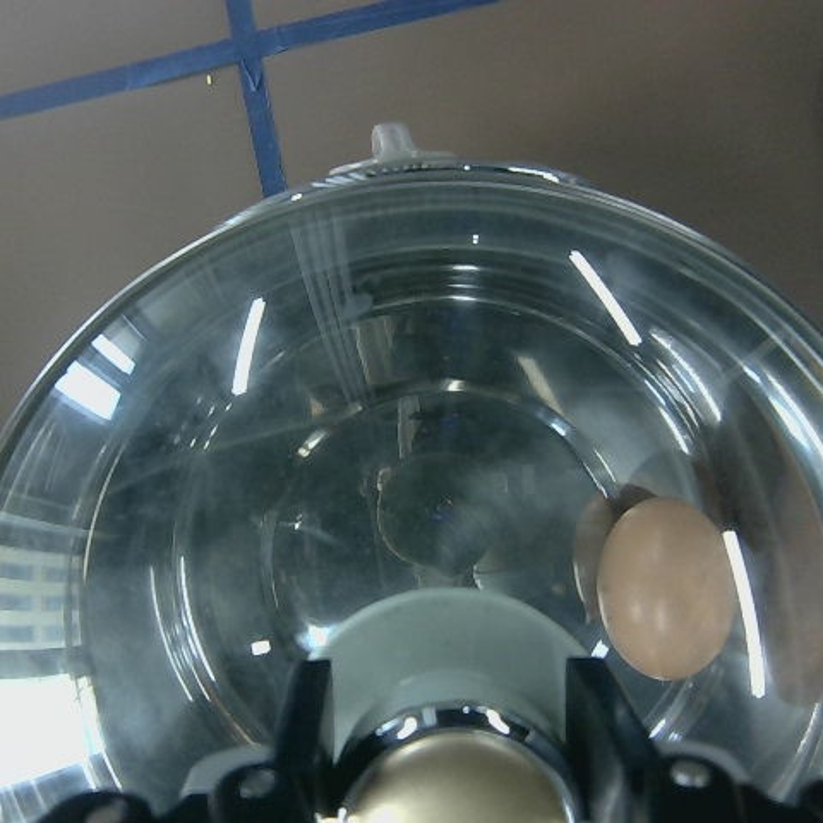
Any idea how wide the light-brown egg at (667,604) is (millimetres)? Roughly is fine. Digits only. 42
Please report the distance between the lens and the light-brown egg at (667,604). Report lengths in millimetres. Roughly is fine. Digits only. 249
